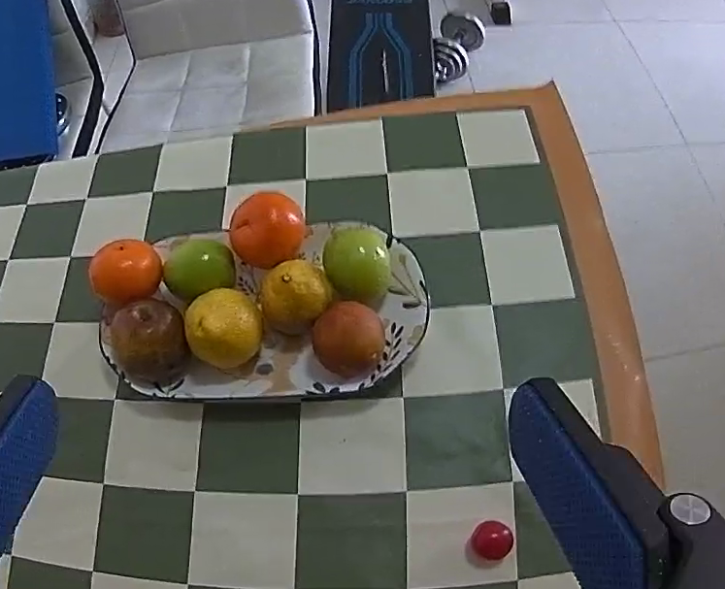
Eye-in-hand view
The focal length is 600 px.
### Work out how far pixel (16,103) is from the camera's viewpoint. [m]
0.969 m, roughly.

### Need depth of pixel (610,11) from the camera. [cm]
Somewhere near 181.4 cm.

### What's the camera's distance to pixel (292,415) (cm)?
46.5 cm or so.

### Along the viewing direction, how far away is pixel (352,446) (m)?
It's roughly 0.450 m from the lens.

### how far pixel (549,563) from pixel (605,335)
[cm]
Just about 19.2 cm.

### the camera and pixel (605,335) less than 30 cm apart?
No.

